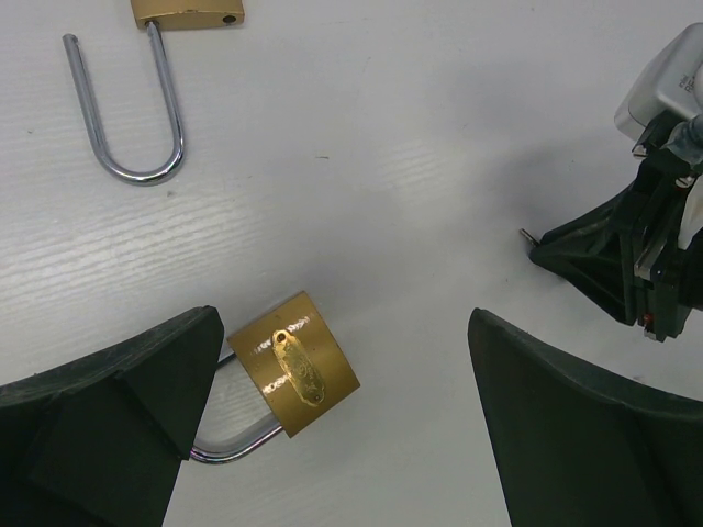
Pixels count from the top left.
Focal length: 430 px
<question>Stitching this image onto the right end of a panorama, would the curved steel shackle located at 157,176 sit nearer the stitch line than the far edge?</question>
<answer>yes</answer>
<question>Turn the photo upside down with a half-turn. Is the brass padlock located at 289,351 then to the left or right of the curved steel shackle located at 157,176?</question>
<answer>left</answer>
